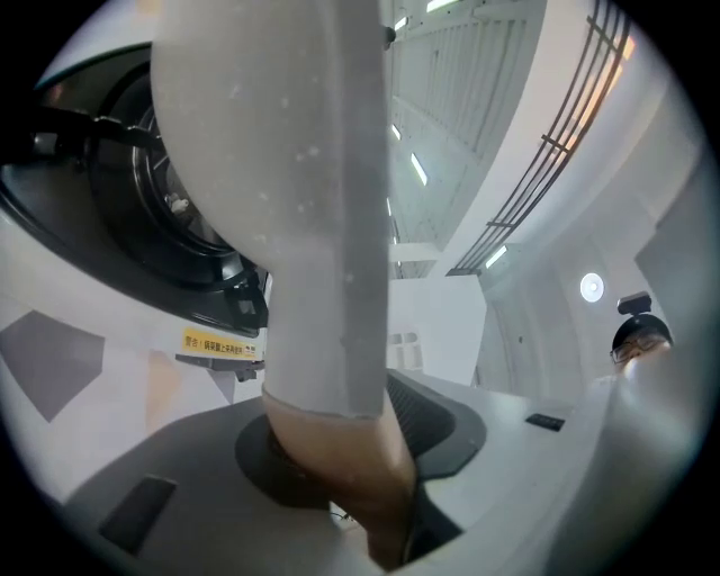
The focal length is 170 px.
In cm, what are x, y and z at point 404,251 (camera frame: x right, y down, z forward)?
(77.4, -64.9, 288.6)

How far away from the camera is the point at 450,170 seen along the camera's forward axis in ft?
6.956

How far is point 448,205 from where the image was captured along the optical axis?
2418 millimetres

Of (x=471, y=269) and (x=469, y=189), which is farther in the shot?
(x=471, y=269)

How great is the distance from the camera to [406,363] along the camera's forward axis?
9.024 feet

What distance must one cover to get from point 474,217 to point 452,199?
0.478m

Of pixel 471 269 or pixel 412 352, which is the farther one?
pixel 471 269

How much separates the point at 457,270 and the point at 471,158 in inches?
99.71

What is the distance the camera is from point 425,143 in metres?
2.493

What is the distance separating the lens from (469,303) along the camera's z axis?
3252mm

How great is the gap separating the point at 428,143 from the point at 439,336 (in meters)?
3.601

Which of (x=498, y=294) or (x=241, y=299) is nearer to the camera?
(x=241, y=299)

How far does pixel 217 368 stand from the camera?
100 mm

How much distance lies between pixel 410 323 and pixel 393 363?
0.805m

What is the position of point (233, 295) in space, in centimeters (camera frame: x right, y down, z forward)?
(-10.9, 0.6, 12.6)

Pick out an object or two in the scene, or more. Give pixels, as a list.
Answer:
- stove (181,260)

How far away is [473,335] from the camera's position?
2913 mm

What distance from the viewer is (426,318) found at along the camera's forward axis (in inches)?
122.16
